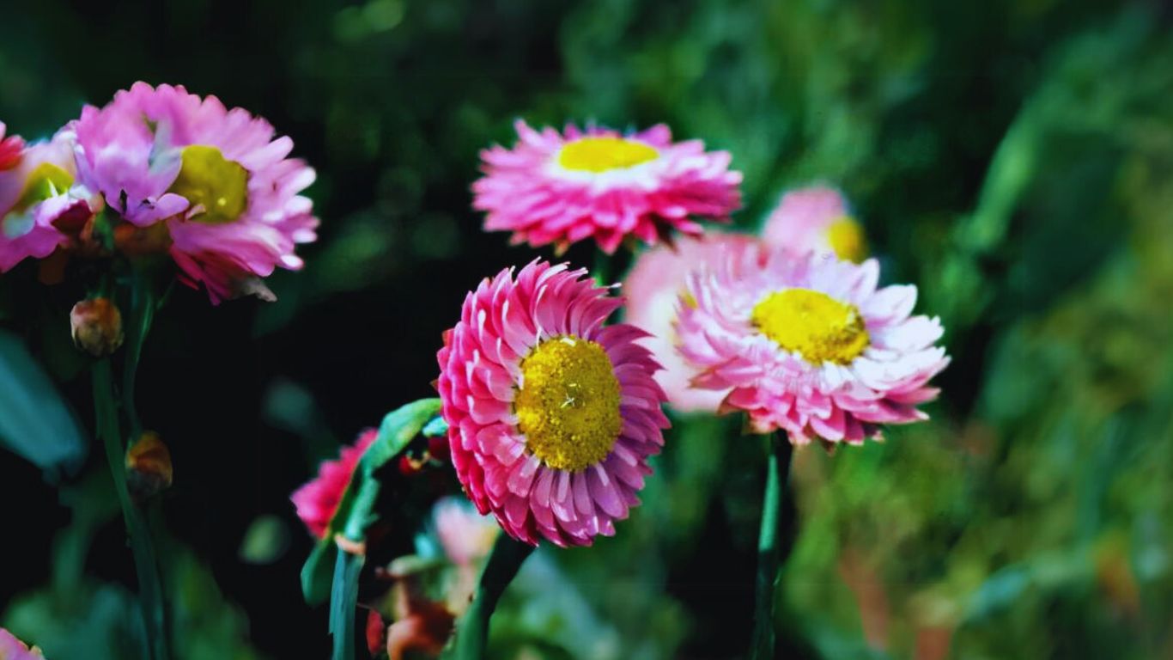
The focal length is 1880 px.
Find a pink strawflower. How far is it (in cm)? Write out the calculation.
Location: (548, 404)
Endpoints: (522, 268), (576, 543)
Span in pixels = √((576 - 522)² + (543 - 268)²) = 280 px
Actual span ≈ 3.0 cm
Depth = focal length · actual span / span in pixels = 1880 · 3.0 / 280 = 20.1 cm
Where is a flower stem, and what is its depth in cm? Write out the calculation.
Location: (489, 596)
Endpoints: (461, 659), (513, 540)
Span in pixels = √((513 - 461)² + (659 - 540)²) = 130 px
Actual span ≈ 1.5 cm
Depth = focal length · actual span / span in pixels = 1880 · 1.5 / 130 = 21.7 cm
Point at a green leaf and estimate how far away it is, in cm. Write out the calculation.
Location: (365, 492)
Endpoints: (304, 595), (419, 400)
Span in pixels = √((419 - 304)² + (595 - 400)²) = 226 px
Actual span ≈ 2.5 cm
Depth = focal length · actual span / span in pixels = 1880 · 2.5 / 226 = 20.8 cm
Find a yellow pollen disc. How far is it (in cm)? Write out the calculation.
Location: (568, 403)
Endpoints: (563, 336), (574, 471)
Span in pixels = √((574 - 563)² + (471 - 336)²) = 135 px
Actual span ≈ 1.4 cm
Depth = focal length · actual span / span in pixels = 1880 · 1.4 / 135 = 19.5 cm
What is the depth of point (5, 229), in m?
0.198
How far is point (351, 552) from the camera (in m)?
0.209
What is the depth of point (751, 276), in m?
0.229
